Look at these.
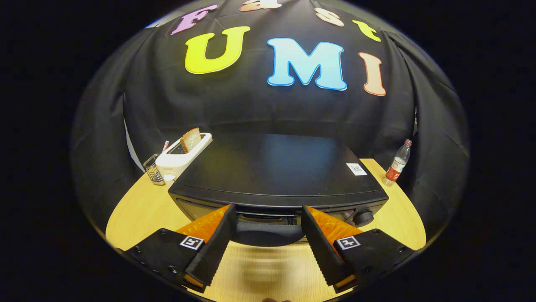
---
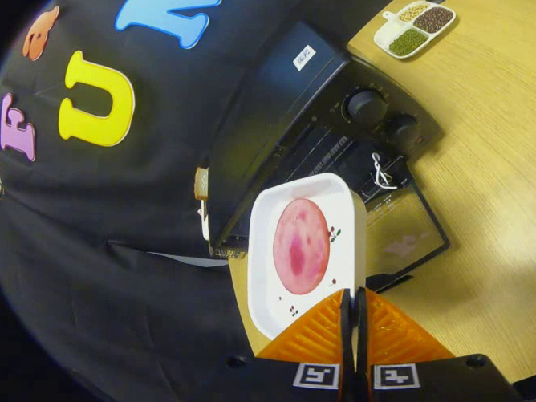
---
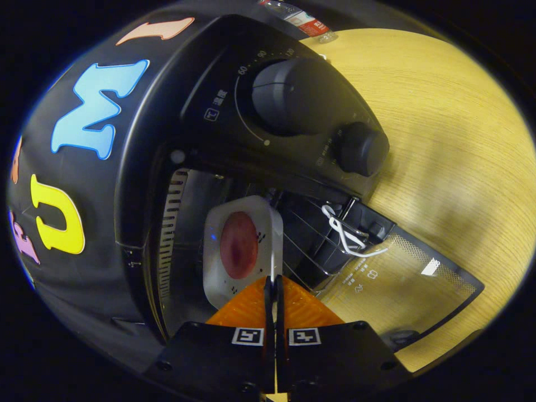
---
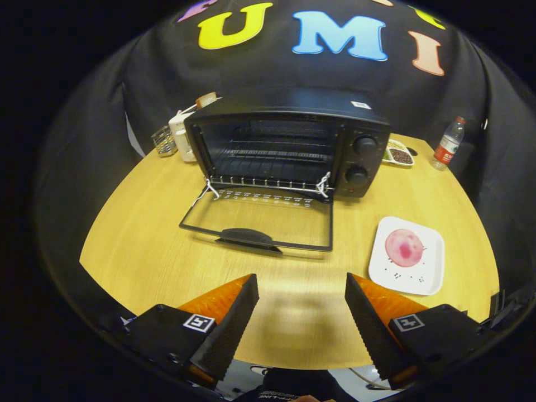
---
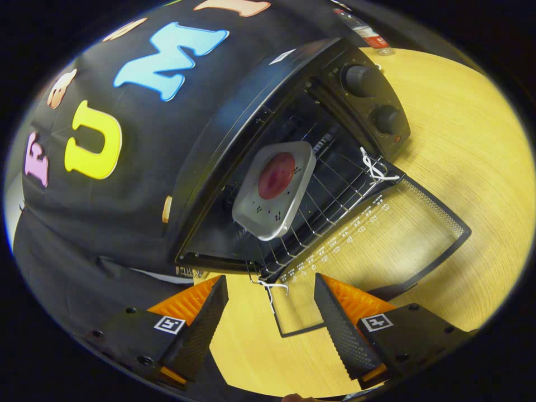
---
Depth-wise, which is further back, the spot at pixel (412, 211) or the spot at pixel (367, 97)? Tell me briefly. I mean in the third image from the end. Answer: Farther: the spot at pixel (367, 97)
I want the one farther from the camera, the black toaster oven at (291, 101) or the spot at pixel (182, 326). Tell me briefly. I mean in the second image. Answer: The spot at pixel (182, 326) is further away.
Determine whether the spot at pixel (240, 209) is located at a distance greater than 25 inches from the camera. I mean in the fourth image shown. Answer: nope
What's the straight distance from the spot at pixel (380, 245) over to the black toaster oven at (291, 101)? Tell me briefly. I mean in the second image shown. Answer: Estimated: 9.8 inches.
